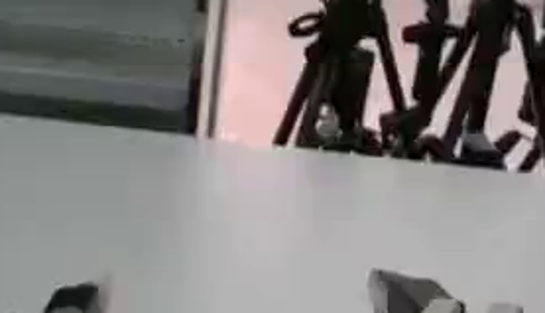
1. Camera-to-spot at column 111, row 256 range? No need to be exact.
It's roughly 34 cm from the lens.
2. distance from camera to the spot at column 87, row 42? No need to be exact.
123 cm or so.
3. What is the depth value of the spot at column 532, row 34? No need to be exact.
Its depth is about 117 cm.
